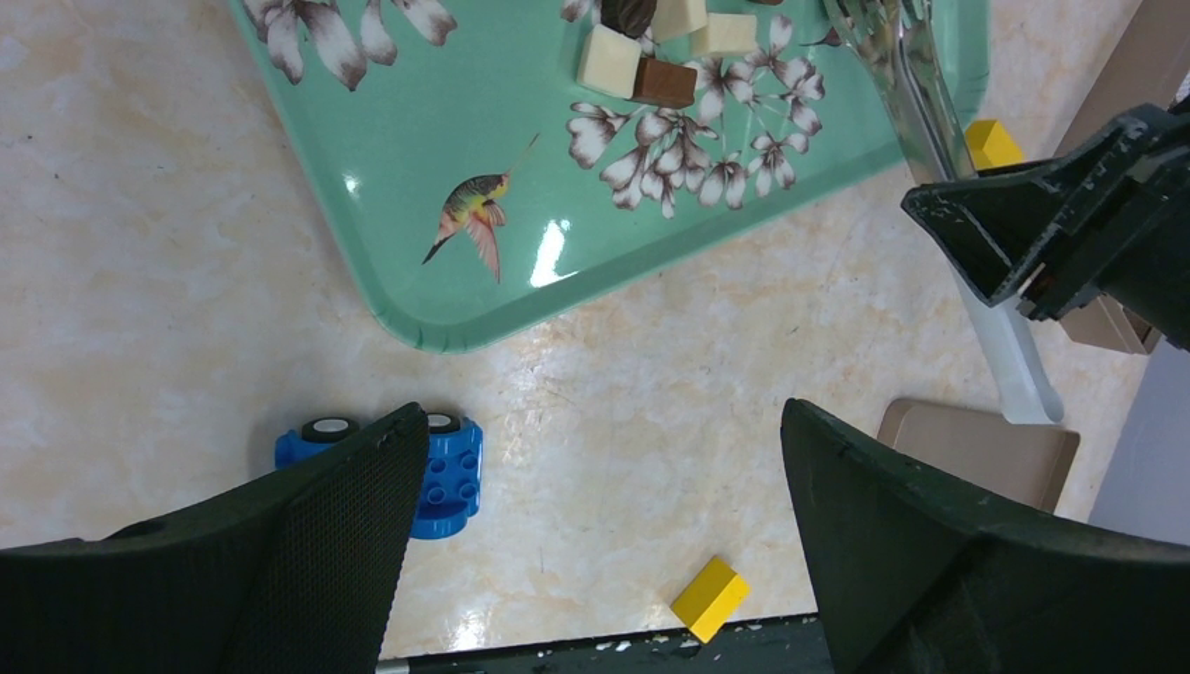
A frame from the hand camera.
Determine if the tray at (427, 94) sits right or left of the brown chocolate cube at (667, 80) in the picture. Answer: Left.
Find the tray at (427, 94) in the image. Is the yellow block at (705, 607) to the right or left of it? Answer: Right.
To drag the tray at (427, 94) across to the yellow block at (705, 607), does it go up or down in the image? Answer: Down.
vertically in the picture, does the brown chocolate cube at (667, 80) go down or up to reach the yellow block at (705, 607)? Answer: Down.
For grasp planning: is the width of the yellow block at (705, 607) less than 2 centimetres? Answer: No.
Measured from the camera, is the tray at (427, 94) closer or farther than the yellow block at (705, 607)? Answer: Closer.
